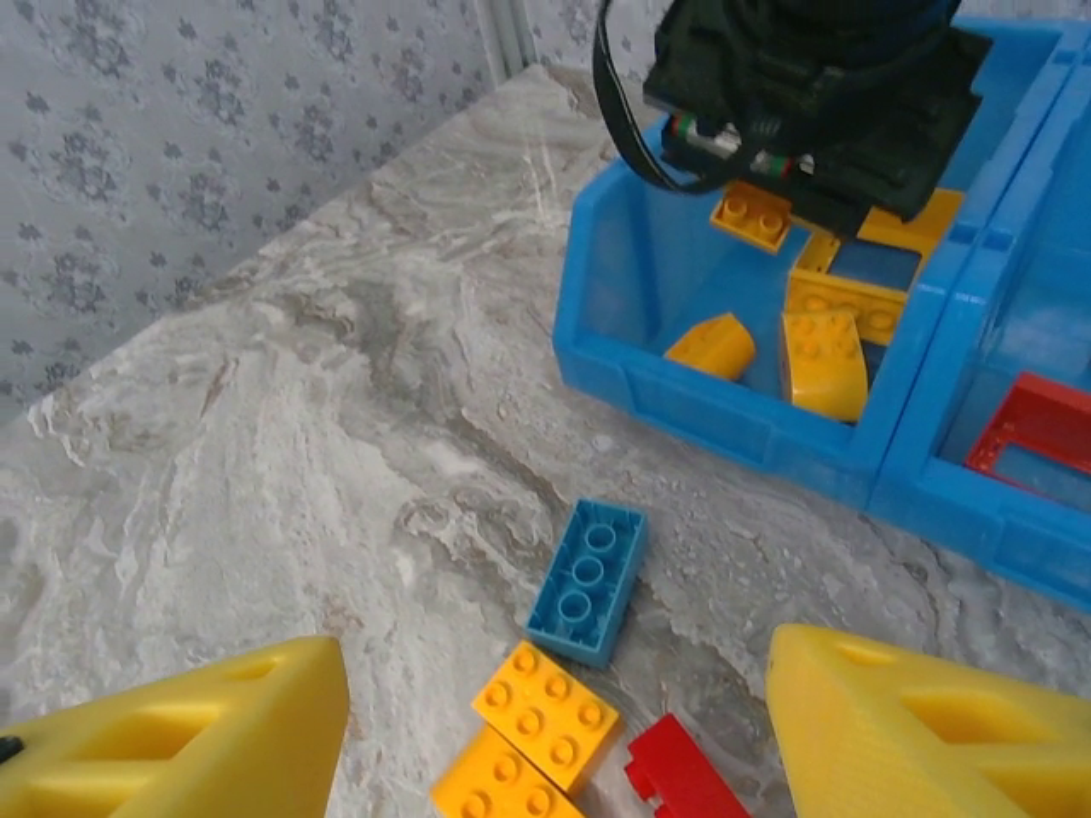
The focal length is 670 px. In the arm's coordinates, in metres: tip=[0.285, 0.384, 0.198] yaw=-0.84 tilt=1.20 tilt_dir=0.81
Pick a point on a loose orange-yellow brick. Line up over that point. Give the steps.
Loose orange-yellow brick: at (546, 706)
Spot straight below the gripper: below the picture
Offset right in the picture ≈ -0.035 m
Offset up in the picture ≈ 0.050 m
Picture right, in the arm's axes = (cos(yaw), sin(yaw)) = (cos(-0.84), sin(-0.84)) = (0.667, -0.745)
Picture up, in the arm's axes = (-sin(yaw), cos(yaw)) = (0.745, 0.667)
Move = offset right × picture right + offset up × picture up = -0.035 × (0.667, -0.745) + 0.050 × (0.745, 0.667) = (0.014, 0.059) m
Target = tip + move = (0.285, 0.384) + (0.014, 0.059) = (0.299, 0.443) m
Length of the move = √(0.014² + 0.059²) = 0.061 m
Lined up before moving (within 0.02 m)? 0.061 ≥ 0.02, so no
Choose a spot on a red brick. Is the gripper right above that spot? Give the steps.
Red brick: at (682, 767)
Spot straight below the gripper: below the picture
Offset right in the picture ≈ 0.013 m
Offset up in the picture ≈ 0.023 m
Picture right, in the arm's axes = (cos(yaw), sin(yaw)) = (cos(-0.84), sin(-0.84)) = (0.667, -0.745)
Picture up, in the arm's axes = (-sin(yaw), cos(yaw)) = (0.745, 0.667)
Move = offset right × picture right + offset up × picture up = 0.013 × (0.667, -0.745) + 0.023 × (0.745, 0.667) = (0.026, 0.006) m
Target = tip + move = (0.285, 0.384) + (0.026, 0.006) = (0.311, 0.390) m
Length of the move = √(0.026² + 0.006²) = 0.027 m
Lined up (within 0.02 m)? 0.027 ≥ 0.02, so no
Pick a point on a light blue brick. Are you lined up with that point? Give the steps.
Light blue brick: at (588, 580)
Spot straight below the gripper: below the picture
Offset right in the picture ≈ -0.017 m
Offset up in the picture ≈ 0.102 m
Picture right, in the arm's axes = (cos(yaw), sin(yaw)) = (cos(-0.84), sin(-0.84)) = (0.667, -0.745)
Picture up, in the arm's axes = (-sin(yaw), cos(yaw)) = (0.745, 0.667)
Move = offset right × picture right + offset up × picture up = -0.017 × (0.667, -0.745) + 0.102 × (0.745, 0.667) = (0.065, 0.081) m
Target = tip + move = (0.285, 0.384) + (0.065, 0.081) = (0.350, 0.465) m
Length of the move = √(0.065² + 0.081²) = 0.104 m
Lined up (within 0.02 m)? 0.104 ≥ 0.02, so no
